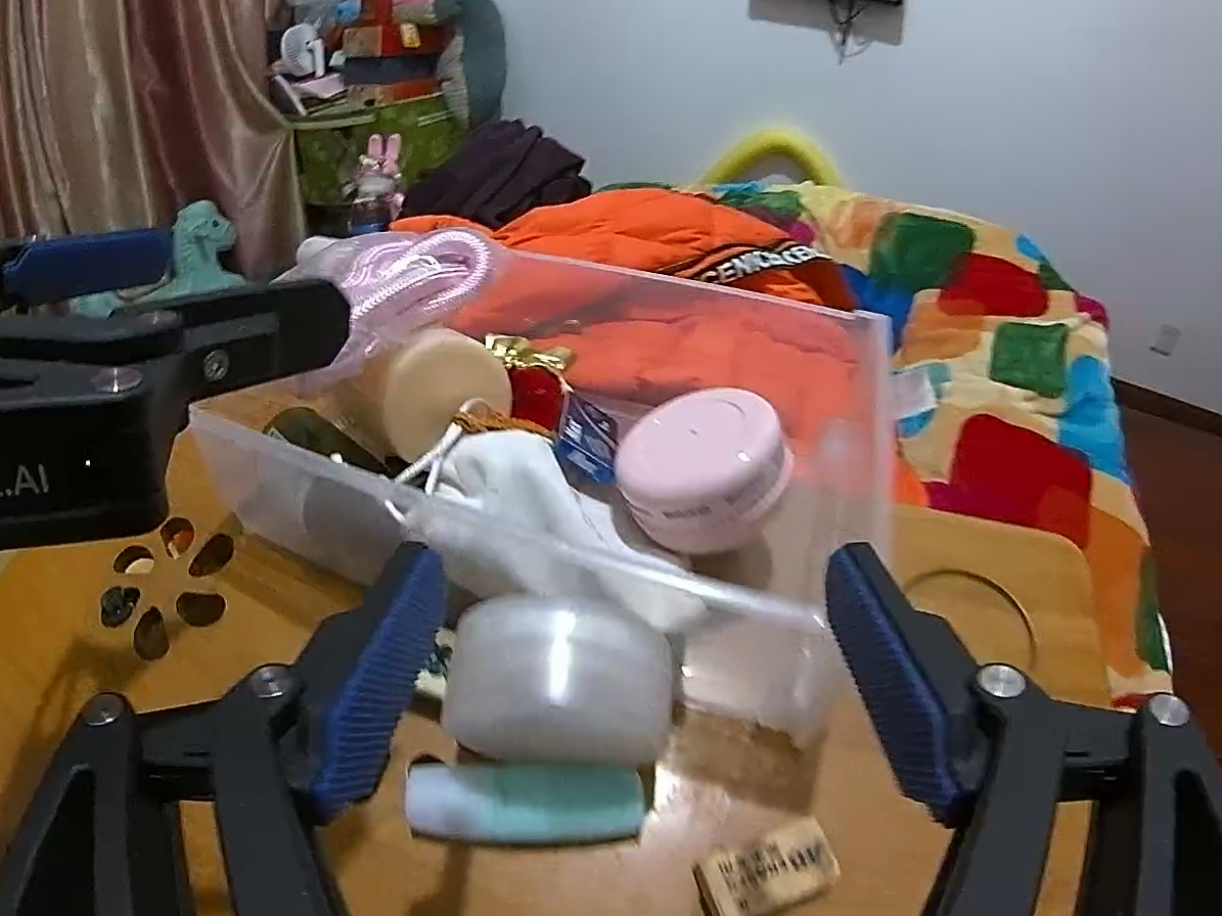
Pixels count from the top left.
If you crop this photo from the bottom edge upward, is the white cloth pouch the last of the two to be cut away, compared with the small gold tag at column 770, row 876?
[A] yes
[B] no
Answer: A
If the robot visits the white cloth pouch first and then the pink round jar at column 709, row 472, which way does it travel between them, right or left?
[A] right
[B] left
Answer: A
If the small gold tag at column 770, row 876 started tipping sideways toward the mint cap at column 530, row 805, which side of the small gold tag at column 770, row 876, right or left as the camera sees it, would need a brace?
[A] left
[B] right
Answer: A
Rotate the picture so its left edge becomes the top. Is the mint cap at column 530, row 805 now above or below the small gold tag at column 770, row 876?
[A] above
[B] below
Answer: A
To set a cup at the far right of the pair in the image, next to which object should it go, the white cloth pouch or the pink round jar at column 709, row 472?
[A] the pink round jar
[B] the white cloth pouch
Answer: A
